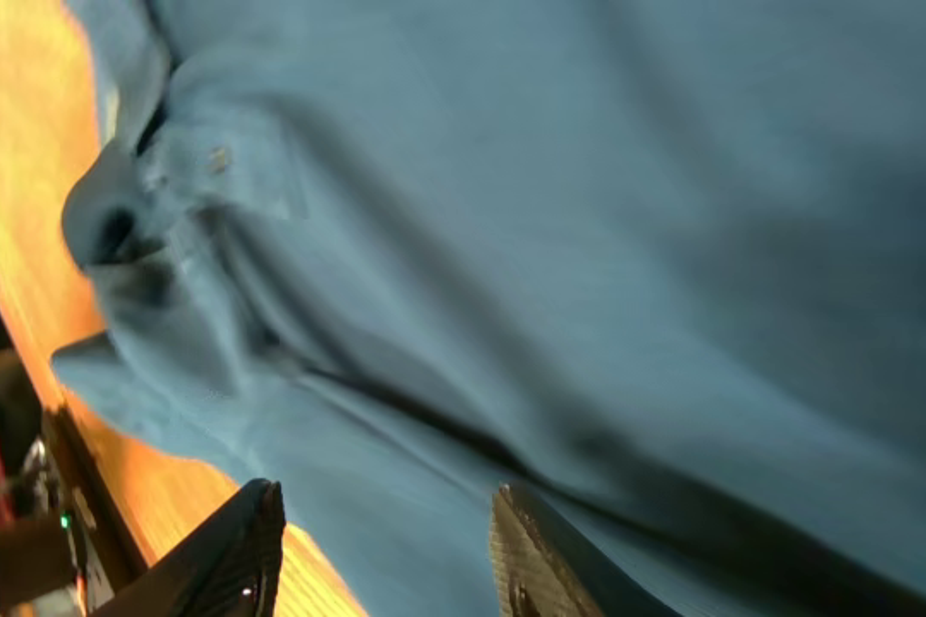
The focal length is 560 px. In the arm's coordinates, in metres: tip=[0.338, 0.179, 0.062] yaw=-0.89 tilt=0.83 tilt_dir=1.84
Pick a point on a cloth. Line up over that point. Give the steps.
Cloth: at (494, 240)
Where the gripper would land: (578, 415)
Gap right in the image ≈ -0.027 m
Gap up in the image ≈ 0.044 m
Image right, in the arm's axes = (cos(yaw), sin(yaw)) = (cos(-0.89), sin(-0.89)) = (0.629, -0.777)
Image up, in the arm's axes = (-sin(yaw), cos(yaw)) = (0.777, 0.629)
Move = gap right × image right + gap up × image up = -0.027 × (0.629, -0.777) + 0.044 × (0.777, 0.629) = (0.017, 0.049) m
New position = tip + move = (0.338, 0.179) + (0.017, 0.049) = (0.355, 0.228) m
Length of the move = √(0.017² + 0.049²) = 0.052 m
Lined up to begin with (within 0.02 m)? 0.052 ≥ 0.02, so no
